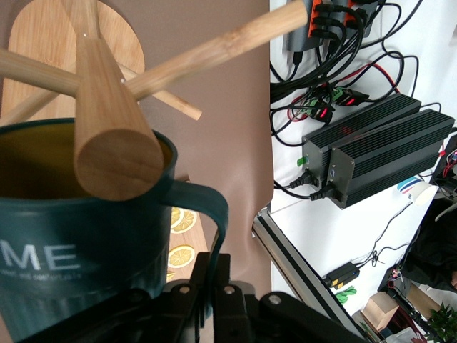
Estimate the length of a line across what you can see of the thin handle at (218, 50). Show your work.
Physical size ≈ 1.1 cm
Edge pixels: (213, 39), (223, 61)
Apparent size = √((223 − 213)² + (61 − 39)²) = 24 px
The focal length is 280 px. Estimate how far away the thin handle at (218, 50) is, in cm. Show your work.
Distance = focal length × physical size / apparent size = 280 × 1.1 / 24 = 12.8 cm
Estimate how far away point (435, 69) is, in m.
0.60
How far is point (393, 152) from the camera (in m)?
0.48
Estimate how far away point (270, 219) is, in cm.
58.2
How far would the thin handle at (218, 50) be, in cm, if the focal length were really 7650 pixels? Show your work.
Distance = focal length × physical size / apparent size = 7650 × 1.1 / 24 = 350.6 cm
